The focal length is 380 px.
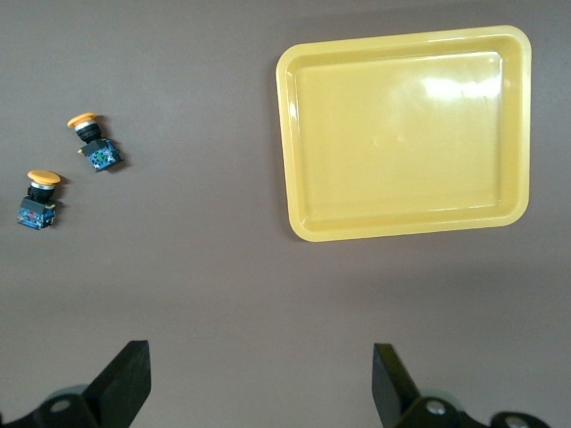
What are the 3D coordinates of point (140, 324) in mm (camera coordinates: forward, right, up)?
(594, -227, -173)

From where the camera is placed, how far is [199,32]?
0.517 metres

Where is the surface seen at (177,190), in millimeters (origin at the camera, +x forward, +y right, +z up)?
(556, -158, 34)

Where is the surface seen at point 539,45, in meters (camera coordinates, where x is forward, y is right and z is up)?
(0.507, 0.346, 0.230)

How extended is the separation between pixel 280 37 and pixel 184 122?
0.178m

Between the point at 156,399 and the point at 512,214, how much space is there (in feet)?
2.022

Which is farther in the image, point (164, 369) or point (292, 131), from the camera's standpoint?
point (164, 369)

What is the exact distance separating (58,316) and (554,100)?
2.638 feet

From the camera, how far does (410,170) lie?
0.541m

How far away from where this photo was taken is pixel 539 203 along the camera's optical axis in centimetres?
54.4

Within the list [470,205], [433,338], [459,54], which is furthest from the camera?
[433,338]

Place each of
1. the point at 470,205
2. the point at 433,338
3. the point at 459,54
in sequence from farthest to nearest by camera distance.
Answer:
the point at 433,338 → the point at 470,205 → the point at 459,54

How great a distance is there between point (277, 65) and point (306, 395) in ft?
1.645

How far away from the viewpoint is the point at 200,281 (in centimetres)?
57.9

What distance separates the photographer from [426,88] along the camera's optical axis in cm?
52.1

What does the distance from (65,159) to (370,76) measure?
1.488 ft

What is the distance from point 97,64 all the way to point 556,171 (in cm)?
67.0

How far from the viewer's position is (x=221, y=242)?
567mm

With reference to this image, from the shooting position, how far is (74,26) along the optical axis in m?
0.520

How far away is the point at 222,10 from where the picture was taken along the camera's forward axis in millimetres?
511

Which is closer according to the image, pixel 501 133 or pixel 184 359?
pixel 501 133

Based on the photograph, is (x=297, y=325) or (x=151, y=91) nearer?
(x=151, y=91)

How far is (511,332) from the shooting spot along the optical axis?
57.9cm
